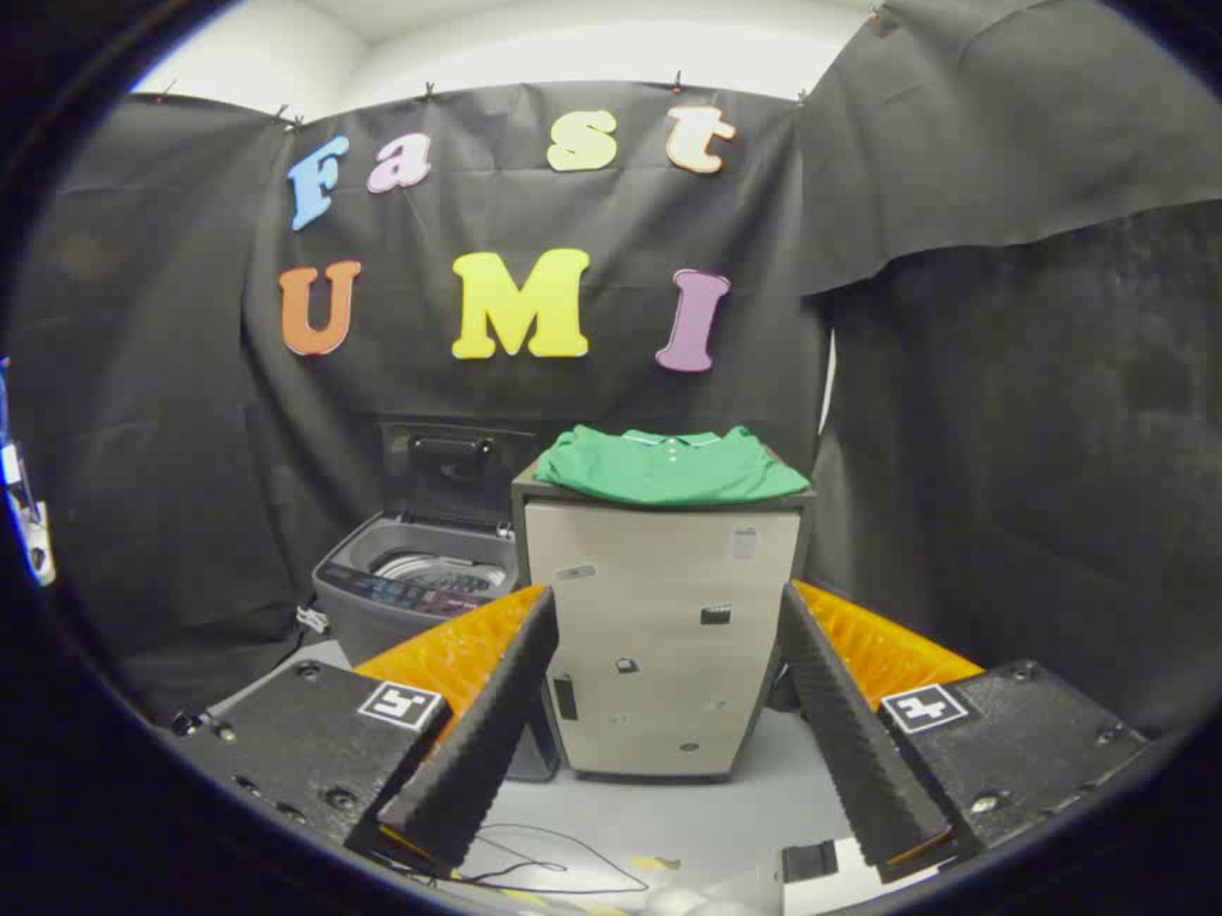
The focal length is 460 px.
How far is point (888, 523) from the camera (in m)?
0.811
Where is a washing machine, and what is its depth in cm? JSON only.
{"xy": [415, 585], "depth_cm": 61.6}
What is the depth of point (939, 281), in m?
0.632
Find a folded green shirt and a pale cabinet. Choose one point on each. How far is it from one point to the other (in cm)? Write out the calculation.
Folded green shirt: pixel (670, 465), depth ~ 60.8 cm
Pale cabinet: pixel (661, 648), depth ~ 59.6 cm
Gap in the image plane ~ 32.5 cm
Depth gap = 60.8 - 59.6 = 1.2 cm
Straight-line distance = sqrt(gap in the image plane**2 + depth gap**2) = sqrt(32.5**2 + 1.2**2) = 32.5 cm
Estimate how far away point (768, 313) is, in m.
1.088
